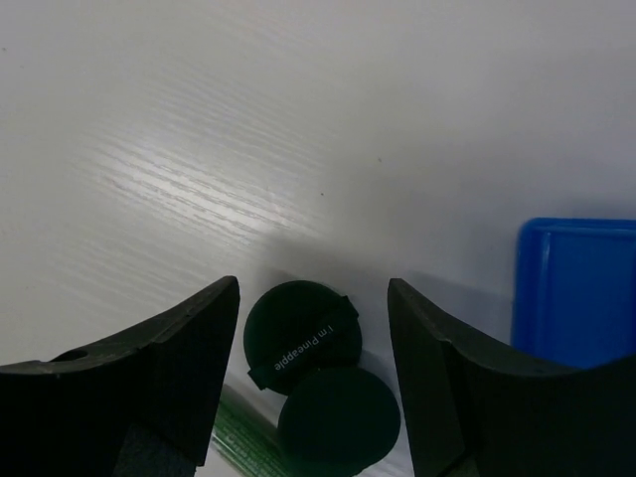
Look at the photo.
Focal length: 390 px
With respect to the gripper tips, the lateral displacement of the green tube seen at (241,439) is 1.2 inches to the left.
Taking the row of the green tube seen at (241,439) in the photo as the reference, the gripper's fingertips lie above it.
